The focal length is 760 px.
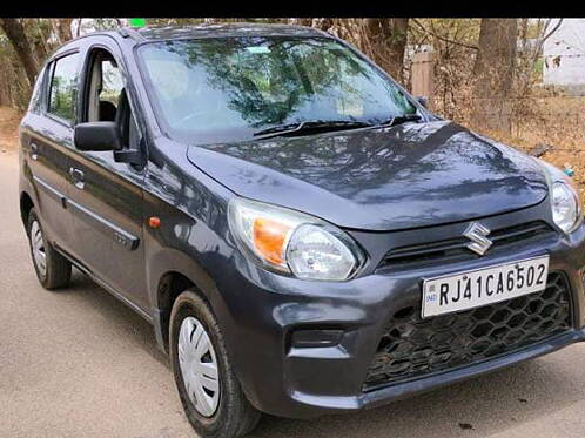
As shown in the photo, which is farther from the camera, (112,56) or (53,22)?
(53,22)

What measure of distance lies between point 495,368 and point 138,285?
6.00 ft

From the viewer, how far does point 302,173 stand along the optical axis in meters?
3.17

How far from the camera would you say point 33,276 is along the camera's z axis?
6306 mm

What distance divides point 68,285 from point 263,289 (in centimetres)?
349

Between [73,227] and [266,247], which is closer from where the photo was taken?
[266,247]

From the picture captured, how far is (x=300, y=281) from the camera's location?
282cm

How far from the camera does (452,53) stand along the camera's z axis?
10263 millimetres

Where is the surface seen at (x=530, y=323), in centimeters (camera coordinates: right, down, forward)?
(101, 44, 320)

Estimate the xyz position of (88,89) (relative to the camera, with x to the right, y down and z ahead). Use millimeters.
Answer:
(-1230, -780, 4680)

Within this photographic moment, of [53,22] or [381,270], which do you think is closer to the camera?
[381,270]

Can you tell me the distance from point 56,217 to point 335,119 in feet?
7.10

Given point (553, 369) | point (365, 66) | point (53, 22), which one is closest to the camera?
point (553, 369)

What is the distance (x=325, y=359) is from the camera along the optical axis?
2806 mm

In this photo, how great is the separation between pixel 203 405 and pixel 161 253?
703 millimetres

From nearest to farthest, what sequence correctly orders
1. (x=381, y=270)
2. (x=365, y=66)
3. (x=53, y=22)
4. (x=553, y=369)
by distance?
(x=381, y=270) → (x=553, y=369) → (x=365, y=66) → (x=53, y=22)

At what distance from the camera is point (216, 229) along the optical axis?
3.05 meters

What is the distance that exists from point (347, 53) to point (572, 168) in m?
3.89

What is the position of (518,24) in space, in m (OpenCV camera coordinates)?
(2.85, -2.46, 9.60)

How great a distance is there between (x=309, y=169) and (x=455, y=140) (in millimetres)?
892

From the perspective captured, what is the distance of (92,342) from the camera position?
476 cm

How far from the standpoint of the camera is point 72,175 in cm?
466

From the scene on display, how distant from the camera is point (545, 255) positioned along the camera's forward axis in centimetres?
309
